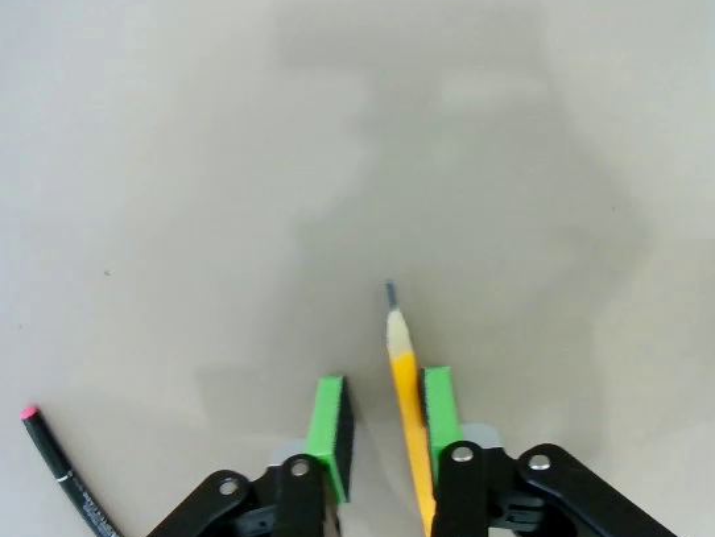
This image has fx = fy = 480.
The point at [16, 380] vs the point at [565, 25], which is nearer the lens? The point at [565, 25] is the nearer one.
The point at [565, 462] vs the pencil at [404, 366], which is nearer the lens? The point at [565, 462] is the nearer one.
The point at [693, 100] vs the point at [180, 449], which is nearer the lens? The point at [693, 100] is the nearer one.
30 centimetres: is the point at [599, 335] farther than that from the camera? Return a boolean. false
